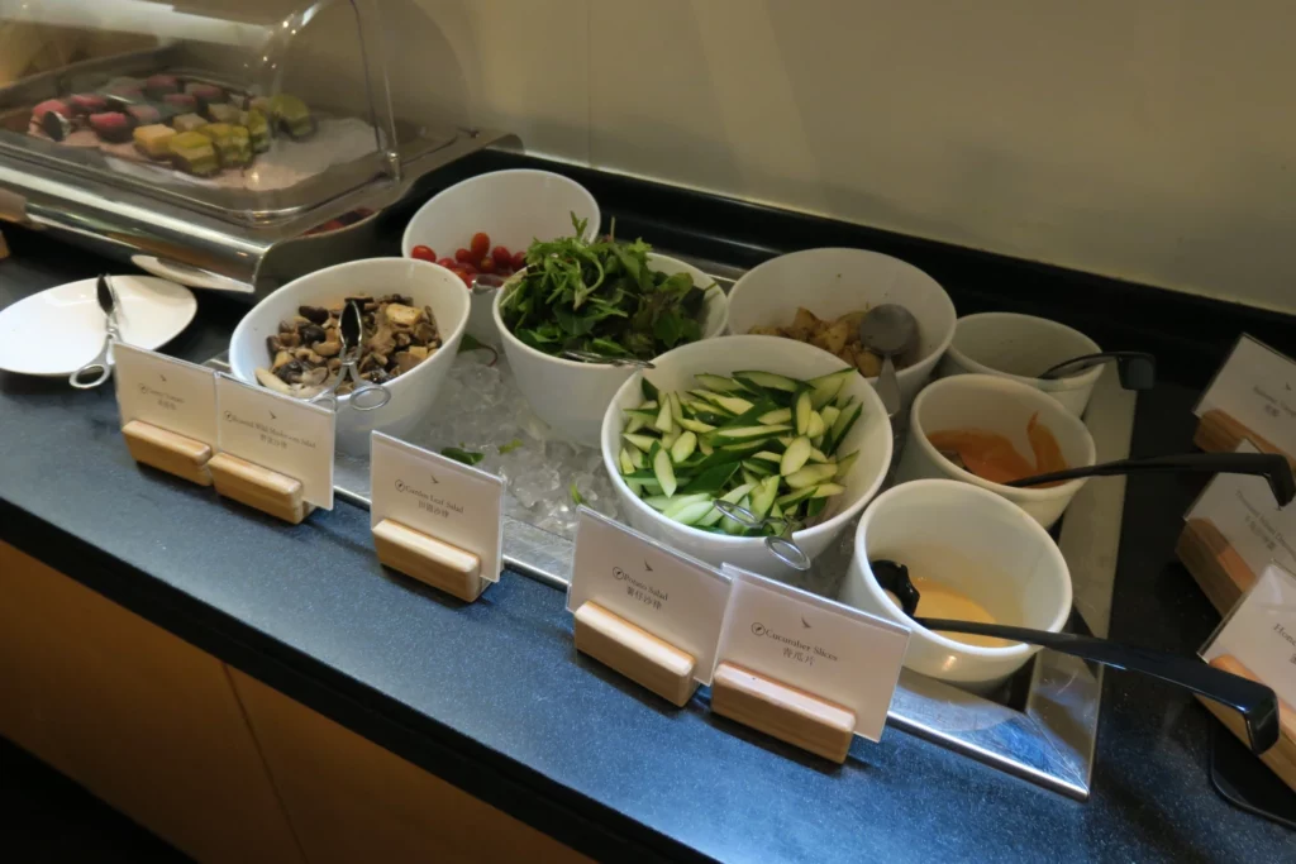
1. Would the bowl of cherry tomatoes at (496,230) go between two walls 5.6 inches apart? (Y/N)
N
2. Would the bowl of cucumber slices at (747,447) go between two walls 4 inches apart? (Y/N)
N
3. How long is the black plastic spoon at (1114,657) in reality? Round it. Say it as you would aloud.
ten inches
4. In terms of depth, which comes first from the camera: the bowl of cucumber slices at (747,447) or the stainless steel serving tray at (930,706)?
the stainless steel serving tray
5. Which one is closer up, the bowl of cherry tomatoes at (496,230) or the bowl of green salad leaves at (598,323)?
the bowl of green salad leaves
